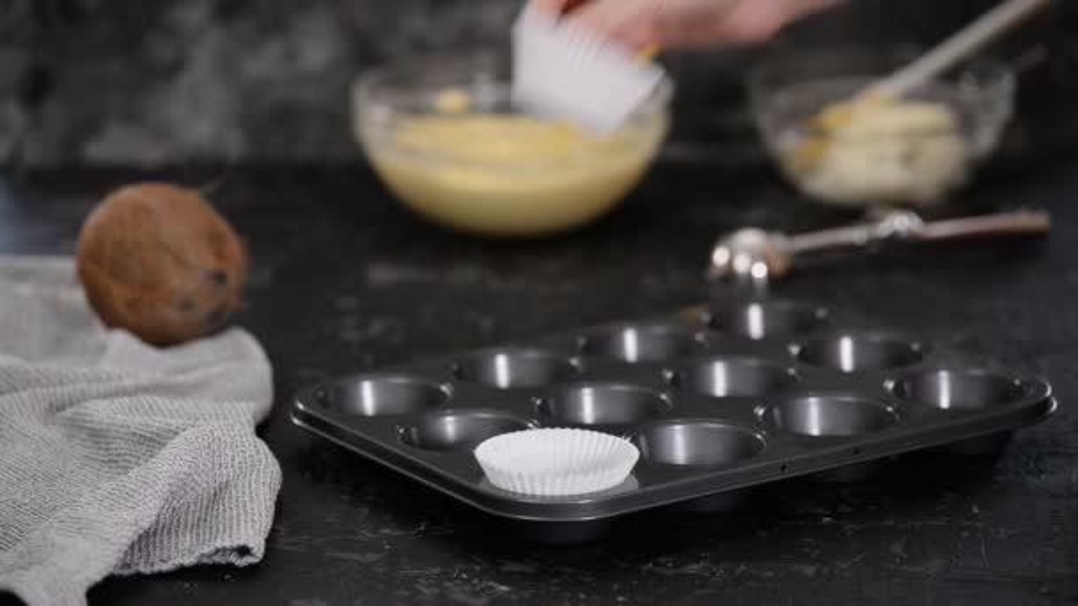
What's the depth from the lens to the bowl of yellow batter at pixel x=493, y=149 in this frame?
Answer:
149 cm
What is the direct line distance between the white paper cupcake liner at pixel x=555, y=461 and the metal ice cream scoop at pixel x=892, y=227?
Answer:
45 cm
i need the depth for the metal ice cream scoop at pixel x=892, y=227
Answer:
147 cm
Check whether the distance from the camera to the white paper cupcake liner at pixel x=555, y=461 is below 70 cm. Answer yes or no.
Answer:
no
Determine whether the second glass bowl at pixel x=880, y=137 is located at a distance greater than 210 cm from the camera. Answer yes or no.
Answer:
no
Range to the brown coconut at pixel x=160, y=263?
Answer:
127 cm
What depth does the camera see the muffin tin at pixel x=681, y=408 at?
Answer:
115 cm
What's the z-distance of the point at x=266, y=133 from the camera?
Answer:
175 cm
